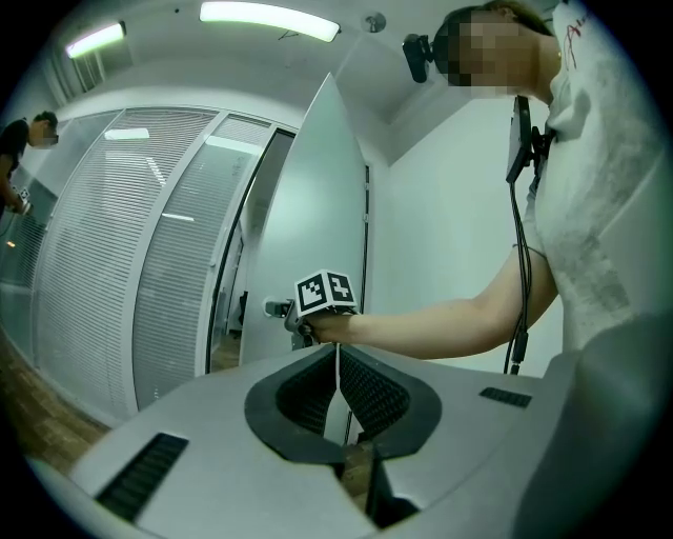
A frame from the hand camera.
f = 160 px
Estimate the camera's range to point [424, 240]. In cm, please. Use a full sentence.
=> Measured from the camera, point [424, 240] is 96.7 cm away.
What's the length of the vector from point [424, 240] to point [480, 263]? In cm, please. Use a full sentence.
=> Point [424, 240] and point [480, 263] sit about 38.9 cm from each other.
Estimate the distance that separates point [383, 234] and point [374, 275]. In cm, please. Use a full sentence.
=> The distance of point [383, 234] from point [374, 275] is about 33.9 cm.
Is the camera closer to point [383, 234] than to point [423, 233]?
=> nope
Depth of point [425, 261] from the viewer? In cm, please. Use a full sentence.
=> The distance from the camera to point [425, 261] is 93.1 cm.
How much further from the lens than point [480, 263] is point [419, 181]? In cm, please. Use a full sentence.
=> From the camera, point [419, 181] is more distant than point [480, 263] by 44.0 cm.
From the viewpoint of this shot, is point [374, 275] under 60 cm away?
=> nope
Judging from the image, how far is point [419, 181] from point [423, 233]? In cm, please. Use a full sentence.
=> From point [419, 181] to point [423, 233] it is 45.9 cm.
